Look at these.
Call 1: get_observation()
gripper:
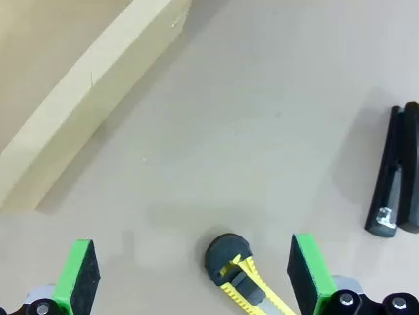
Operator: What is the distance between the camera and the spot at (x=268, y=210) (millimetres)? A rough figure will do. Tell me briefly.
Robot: 275 mm, roughly.
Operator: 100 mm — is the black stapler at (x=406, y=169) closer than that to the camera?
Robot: No
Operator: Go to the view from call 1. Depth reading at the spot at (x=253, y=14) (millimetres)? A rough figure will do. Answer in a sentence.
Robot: It's about 292 mm away.
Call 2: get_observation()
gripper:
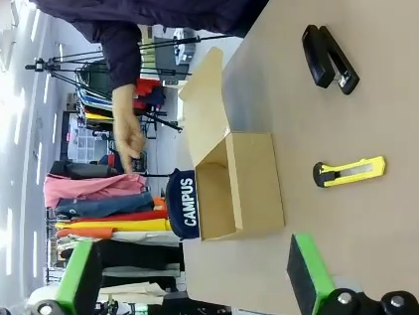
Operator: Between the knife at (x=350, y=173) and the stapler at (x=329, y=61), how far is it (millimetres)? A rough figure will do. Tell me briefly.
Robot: About 153 mm, straight-line.
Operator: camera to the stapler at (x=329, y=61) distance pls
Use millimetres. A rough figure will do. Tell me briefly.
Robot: Maybe 448 mm.
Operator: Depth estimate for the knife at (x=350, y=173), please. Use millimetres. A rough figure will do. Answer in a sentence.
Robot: The depth is 466 mm.
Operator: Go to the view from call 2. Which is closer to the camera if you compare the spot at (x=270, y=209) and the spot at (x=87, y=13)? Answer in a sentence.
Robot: The closer one is the spot at (x=270, y=209).
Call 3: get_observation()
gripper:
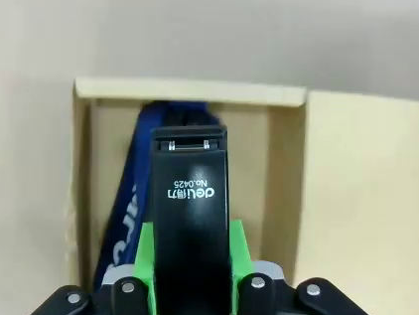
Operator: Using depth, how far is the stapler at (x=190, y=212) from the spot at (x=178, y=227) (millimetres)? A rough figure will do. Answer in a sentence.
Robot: My estimate is 6 mm.
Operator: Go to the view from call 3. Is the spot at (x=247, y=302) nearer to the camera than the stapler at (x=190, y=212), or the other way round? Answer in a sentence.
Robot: It looks like the spot at (x=247, y=302) is nearer.
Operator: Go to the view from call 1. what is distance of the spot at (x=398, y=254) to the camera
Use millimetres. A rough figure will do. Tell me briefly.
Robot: Roughly 298 mm.
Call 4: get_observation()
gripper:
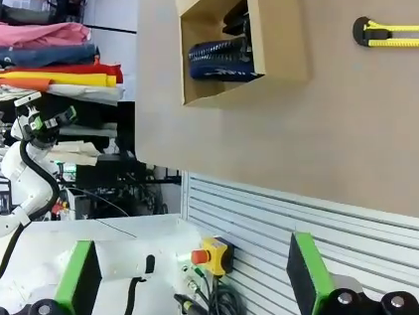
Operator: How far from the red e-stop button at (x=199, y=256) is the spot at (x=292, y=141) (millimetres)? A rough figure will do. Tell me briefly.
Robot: Around 478 mm.
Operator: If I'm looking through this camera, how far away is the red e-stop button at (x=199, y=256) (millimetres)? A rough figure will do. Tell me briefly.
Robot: Roughly 900 mm.
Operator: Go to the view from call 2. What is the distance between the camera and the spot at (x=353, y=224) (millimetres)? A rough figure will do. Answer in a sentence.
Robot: It's about 458 mm away.
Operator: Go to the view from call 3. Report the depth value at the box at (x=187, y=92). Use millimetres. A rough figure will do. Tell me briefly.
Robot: About 259 mm.
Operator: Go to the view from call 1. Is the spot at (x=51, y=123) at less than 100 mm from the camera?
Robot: No
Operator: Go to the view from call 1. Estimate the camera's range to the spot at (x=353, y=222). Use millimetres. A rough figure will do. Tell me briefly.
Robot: About 291 mm from the camera.
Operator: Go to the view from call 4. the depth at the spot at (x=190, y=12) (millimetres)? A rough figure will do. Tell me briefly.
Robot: Approximately 648 mm.
